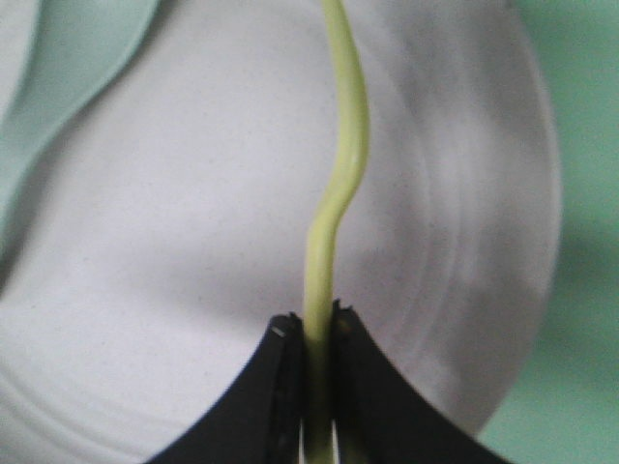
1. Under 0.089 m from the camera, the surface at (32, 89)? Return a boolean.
false
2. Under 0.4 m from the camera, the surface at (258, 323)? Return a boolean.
true
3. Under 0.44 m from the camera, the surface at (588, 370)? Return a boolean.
true
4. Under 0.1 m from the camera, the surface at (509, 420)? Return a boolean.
false
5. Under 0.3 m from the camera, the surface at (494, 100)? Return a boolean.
true
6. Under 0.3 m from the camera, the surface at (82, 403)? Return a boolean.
true
